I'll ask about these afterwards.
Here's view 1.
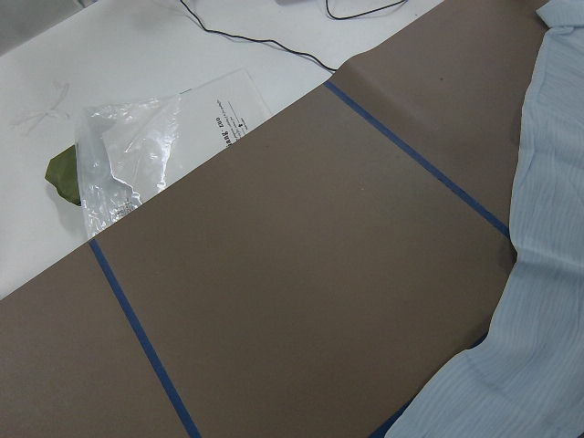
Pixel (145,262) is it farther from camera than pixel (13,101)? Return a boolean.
false
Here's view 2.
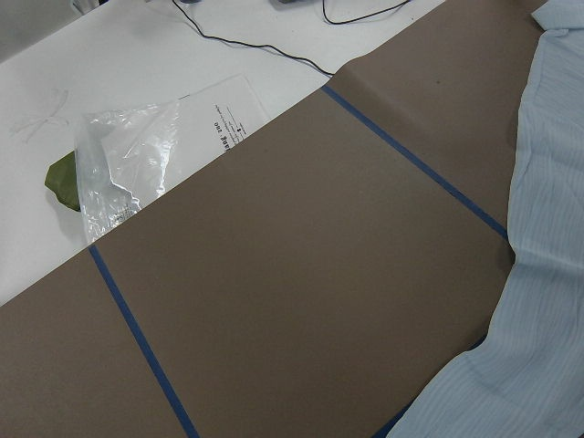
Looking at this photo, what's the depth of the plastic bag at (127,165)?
71.3 centimetres
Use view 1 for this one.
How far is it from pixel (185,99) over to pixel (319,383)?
59.4 centimetres
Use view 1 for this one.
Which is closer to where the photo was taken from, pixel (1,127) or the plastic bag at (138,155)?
the plastic bag at (138,155)
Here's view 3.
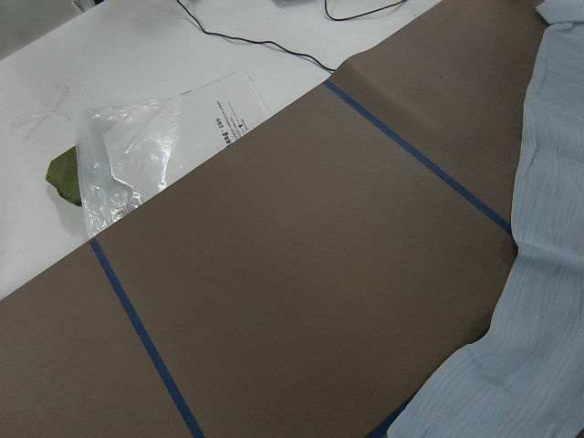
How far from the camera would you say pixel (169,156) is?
73.1 centimetres
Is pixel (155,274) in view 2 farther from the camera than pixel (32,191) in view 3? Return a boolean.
false
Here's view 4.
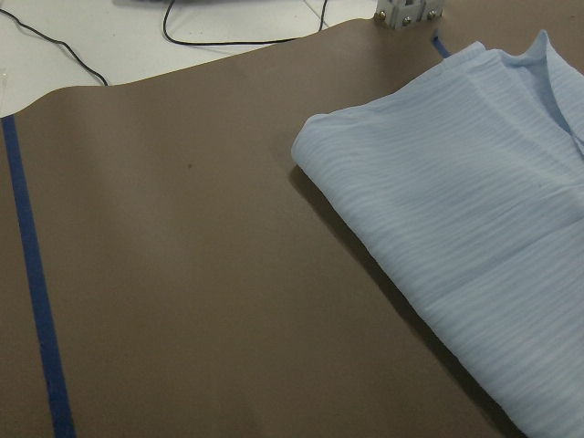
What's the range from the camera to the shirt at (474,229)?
30.1 centimetres
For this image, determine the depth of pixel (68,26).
60.7 centimetres
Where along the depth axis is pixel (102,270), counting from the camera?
27.8 centimetres
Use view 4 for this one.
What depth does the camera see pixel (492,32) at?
45.3 centimetres
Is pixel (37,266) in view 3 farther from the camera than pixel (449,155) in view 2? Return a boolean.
true
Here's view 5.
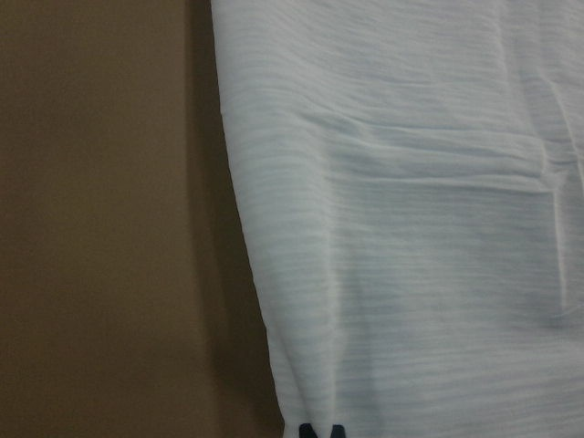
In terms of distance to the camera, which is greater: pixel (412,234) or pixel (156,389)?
pixel (412,234)
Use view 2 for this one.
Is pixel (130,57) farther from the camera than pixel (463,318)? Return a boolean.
true
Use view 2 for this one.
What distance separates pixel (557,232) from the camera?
47.4 centimetres
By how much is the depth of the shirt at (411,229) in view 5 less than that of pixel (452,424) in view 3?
18.9 centimetres
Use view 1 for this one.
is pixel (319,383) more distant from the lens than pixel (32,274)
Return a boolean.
false
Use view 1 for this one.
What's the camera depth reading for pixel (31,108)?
86.7 centimetres
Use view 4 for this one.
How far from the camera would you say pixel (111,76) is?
54.9 centimetres
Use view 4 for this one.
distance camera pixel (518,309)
27.1 centimetres
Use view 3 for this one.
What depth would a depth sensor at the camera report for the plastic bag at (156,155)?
72.6 centimetres
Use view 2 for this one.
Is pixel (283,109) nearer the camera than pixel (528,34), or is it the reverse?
pixel (528,34)
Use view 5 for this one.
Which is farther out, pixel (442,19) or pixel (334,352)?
pixel (442,19)
